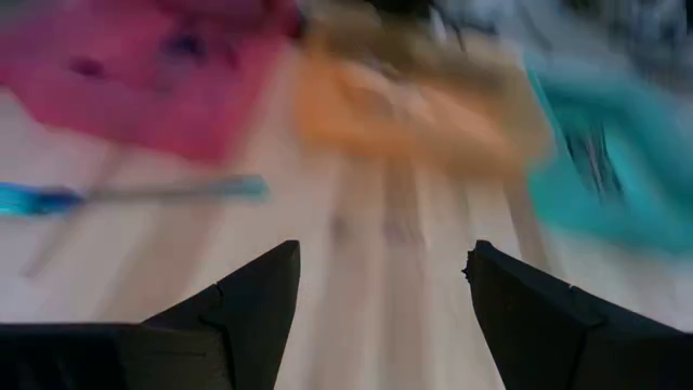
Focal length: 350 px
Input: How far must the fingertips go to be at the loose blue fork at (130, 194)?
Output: roughly 0.245 m
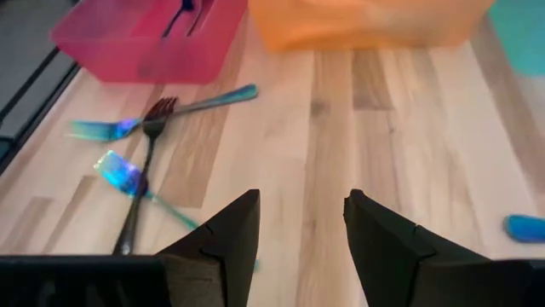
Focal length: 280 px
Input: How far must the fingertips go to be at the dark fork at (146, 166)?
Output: roughly 0.208 m
